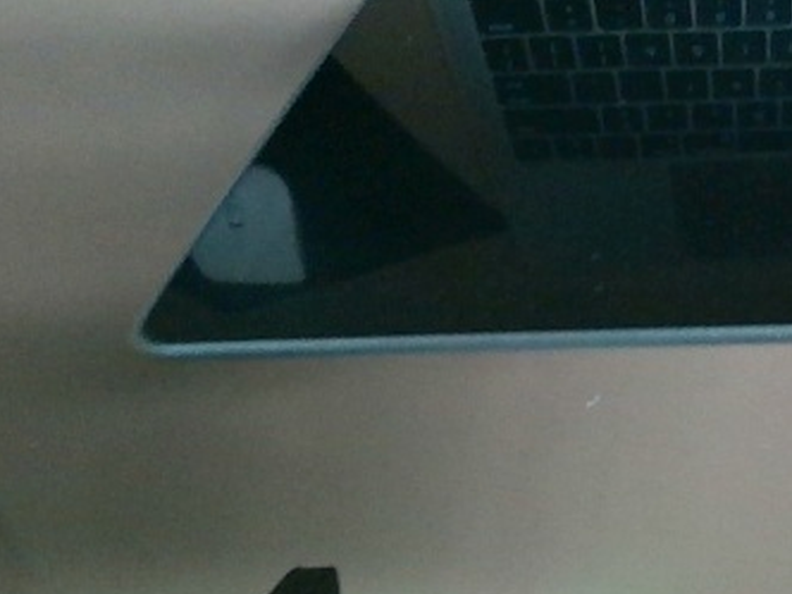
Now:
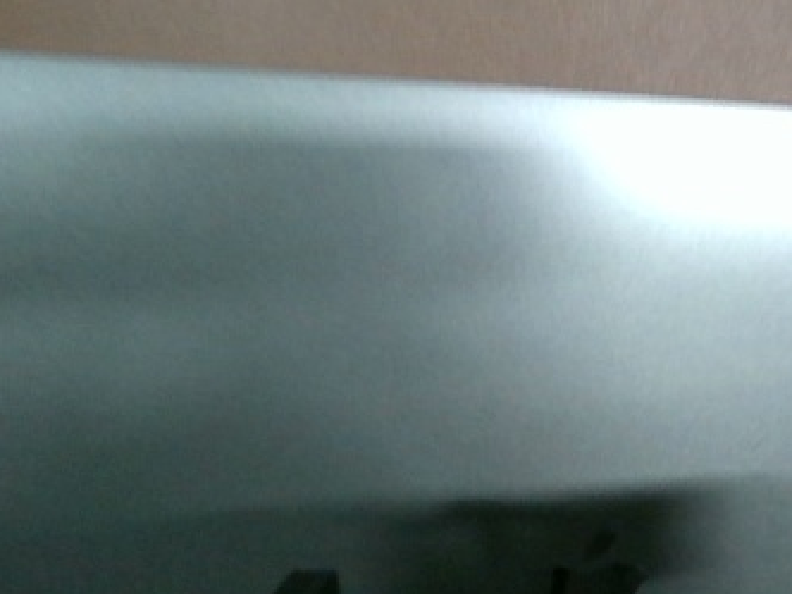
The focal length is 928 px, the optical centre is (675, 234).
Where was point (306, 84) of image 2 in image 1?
out of view
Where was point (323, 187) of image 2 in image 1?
out of view
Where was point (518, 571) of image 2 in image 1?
out of view
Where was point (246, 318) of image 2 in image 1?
out of view
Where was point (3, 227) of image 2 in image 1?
out of view
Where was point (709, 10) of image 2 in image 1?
out of view
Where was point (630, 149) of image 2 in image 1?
out of view
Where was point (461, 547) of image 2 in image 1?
out of view
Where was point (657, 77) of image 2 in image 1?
out of view
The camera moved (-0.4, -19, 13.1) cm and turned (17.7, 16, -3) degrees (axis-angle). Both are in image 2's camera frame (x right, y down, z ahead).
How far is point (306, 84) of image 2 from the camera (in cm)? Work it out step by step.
In image 1: out of view, so can't triangulate
Estimated depth ≈ 17.2 cm
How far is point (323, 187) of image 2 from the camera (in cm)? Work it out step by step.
In image 1: out of view, so can't triangulate
Estimated depth ≈ 17.4 cm
